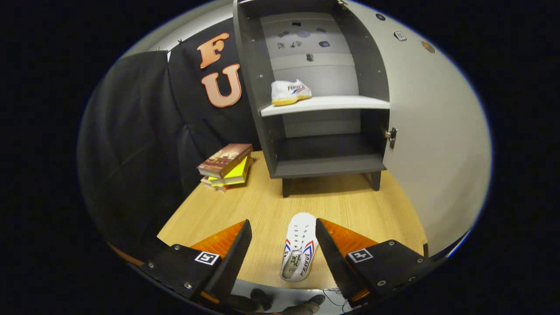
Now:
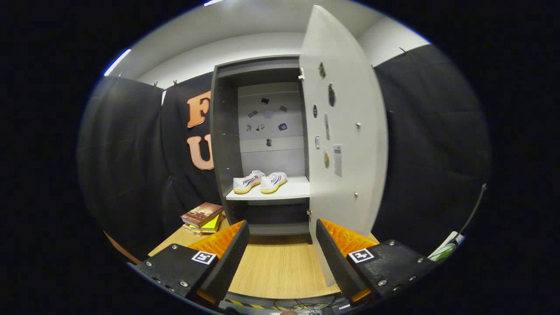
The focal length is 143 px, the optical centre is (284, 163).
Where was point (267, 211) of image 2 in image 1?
[316, 144]
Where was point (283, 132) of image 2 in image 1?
[326, 49]
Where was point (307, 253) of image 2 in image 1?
[374, 201]
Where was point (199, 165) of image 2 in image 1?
[219, 102]
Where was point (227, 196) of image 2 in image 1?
[264, 110]
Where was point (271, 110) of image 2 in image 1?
[306, 30]
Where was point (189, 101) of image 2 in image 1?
[199, 48]
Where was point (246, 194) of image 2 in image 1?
[292, 105]
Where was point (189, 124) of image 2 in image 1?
[202, 64]
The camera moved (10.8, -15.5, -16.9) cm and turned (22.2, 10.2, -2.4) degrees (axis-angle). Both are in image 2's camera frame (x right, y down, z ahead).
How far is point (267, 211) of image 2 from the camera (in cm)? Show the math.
Same point in image 1: (316, 144)
Lens distortion: too large to triangulate
Estimated depth ≈ 68.2 cm
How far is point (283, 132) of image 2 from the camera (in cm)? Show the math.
Same point in image 1: (326, 49)
Lens distortion: too large to triangulate
Estimated depth ≈ 73.6 cm
